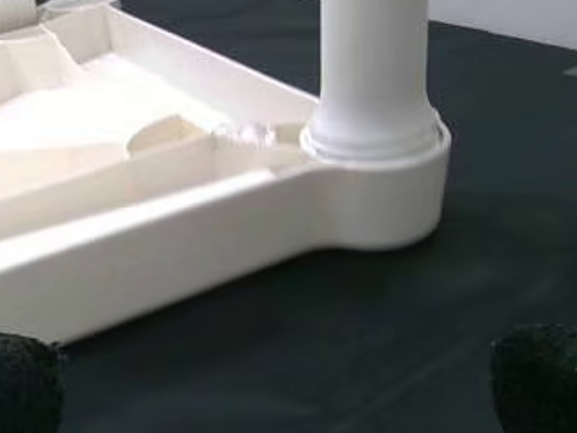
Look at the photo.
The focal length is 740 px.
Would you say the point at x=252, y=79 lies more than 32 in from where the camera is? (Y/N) N.
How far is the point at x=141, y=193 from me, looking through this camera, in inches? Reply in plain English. The distance from the camera to the point at x=141, y=193 is 11.4 in.
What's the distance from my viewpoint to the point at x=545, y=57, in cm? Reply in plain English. Looking through the camera, the point at x=545, y=57 is about 46.5 cm away.
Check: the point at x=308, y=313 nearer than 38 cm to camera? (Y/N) Y.
